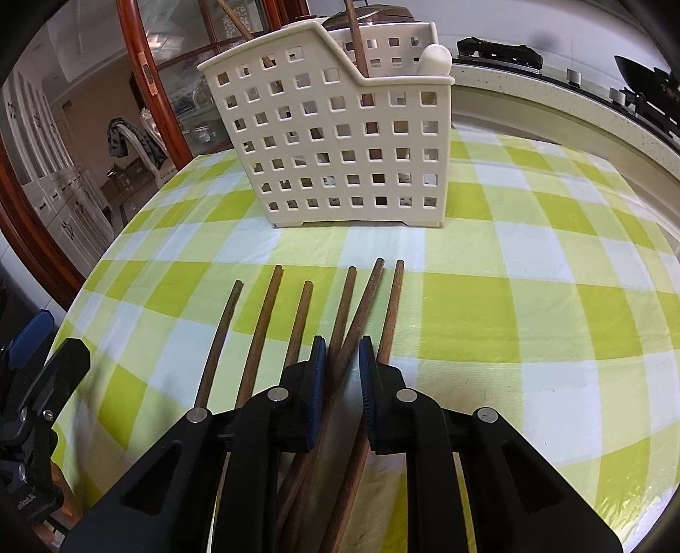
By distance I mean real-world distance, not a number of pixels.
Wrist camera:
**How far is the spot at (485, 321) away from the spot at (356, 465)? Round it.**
About 10 cm.

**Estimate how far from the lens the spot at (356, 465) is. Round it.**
About 9 cm.

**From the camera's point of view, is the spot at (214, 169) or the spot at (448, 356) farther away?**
The spot at (214, 169).

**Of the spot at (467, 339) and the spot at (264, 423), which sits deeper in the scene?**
The spot at (467, 339).

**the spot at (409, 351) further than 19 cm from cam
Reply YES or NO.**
NO.

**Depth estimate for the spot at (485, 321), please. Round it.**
About 13 cm.

